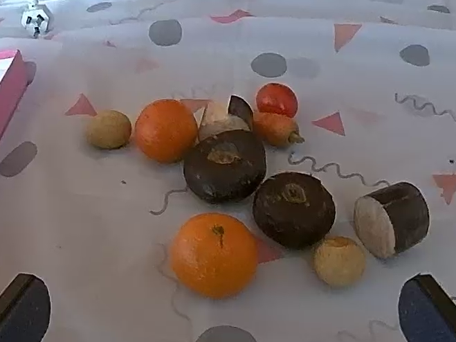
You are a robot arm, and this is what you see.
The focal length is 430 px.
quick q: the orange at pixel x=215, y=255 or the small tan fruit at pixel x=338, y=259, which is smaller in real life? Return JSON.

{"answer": "small tan fruit"}

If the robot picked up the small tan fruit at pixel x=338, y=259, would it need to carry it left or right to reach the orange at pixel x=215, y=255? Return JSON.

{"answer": "left"}

